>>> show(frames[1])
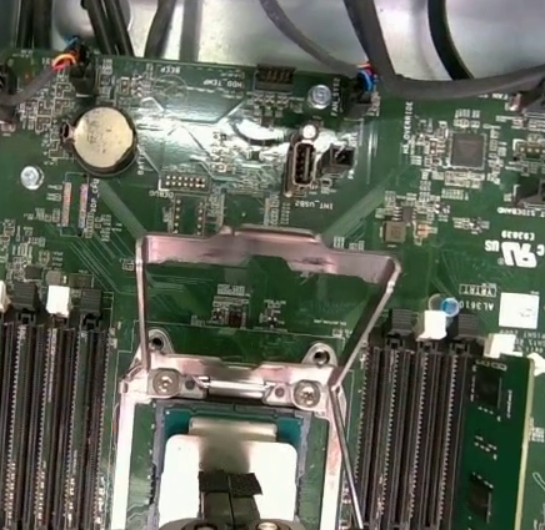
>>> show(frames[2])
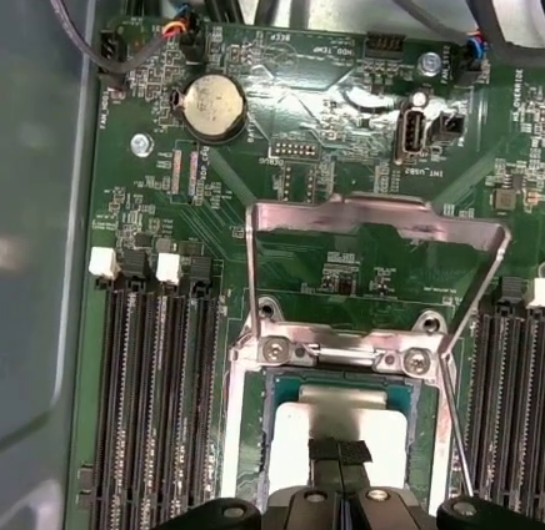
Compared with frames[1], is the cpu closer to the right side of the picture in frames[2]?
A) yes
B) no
A
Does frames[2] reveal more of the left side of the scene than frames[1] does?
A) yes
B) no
A
